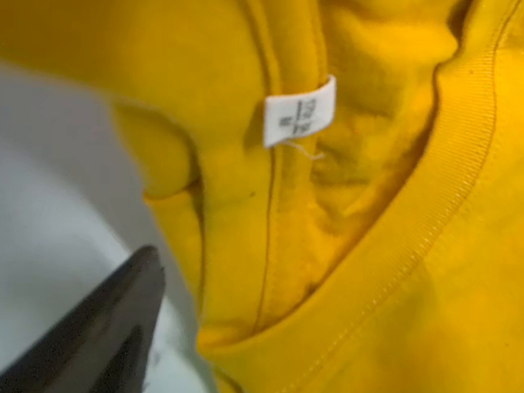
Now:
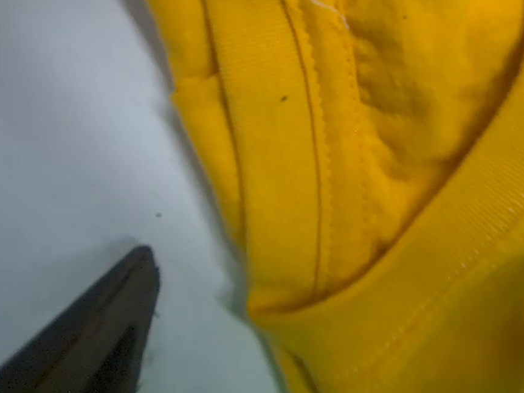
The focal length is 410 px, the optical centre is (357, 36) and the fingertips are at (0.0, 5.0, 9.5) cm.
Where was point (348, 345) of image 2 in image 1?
[279, 369]
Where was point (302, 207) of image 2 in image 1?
[253, 263]
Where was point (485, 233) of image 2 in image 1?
[392, 275]
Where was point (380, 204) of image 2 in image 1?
[314, 254]
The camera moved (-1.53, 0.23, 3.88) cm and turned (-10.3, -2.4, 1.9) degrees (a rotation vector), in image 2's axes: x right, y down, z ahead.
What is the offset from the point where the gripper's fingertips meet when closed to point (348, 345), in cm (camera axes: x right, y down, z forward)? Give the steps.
Match in image 1: (279, 369)
Lens distortion: small
Without the rotation = (279, 369) rotated by (10.3, 2.4, -1.9) degrees = (313, 261)
Disparity in y = 261 − 345 = -84 px
Pixels from centre = 261 − 36 = 225 px
Depth = (focal length × move down − pixels from centre × move ahead) / disparity = (410 × 0.23 − 225 × 3.88) / (-84) = (94.3 − 873) / (-84) = -778.7 / (-84) = 9.3 cm
Right of the camera ≈ -0.2 cm
Down from the camera ≈ 6.6 cm
From the fingertips = (right, down, depth) − fingertips = (-0.2, 6.6, 9.3) − (0.0, 5.0, 9.5) = (-0.2, 1.6, -0.2) cm
Between the fingers? maybe
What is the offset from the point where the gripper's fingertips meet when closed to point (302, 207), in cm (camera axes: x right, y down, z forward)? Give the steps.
Match in image 1: (253, 263)
Lens distortion: small, but non-square pixels can throw off triangulation
Depth ≈ 9.5 cm
Right of the camera ≈ -1.3 cm
Down from the camera ≈ 3.7 cm
From the fingertips = (right, down, depth) − fingertips = (-1.3, 3.7, 9.5) − (0.0, 5.0, 9.5) = (-1.3, -1.3, 0.0) cm
Between the fingers? maybe
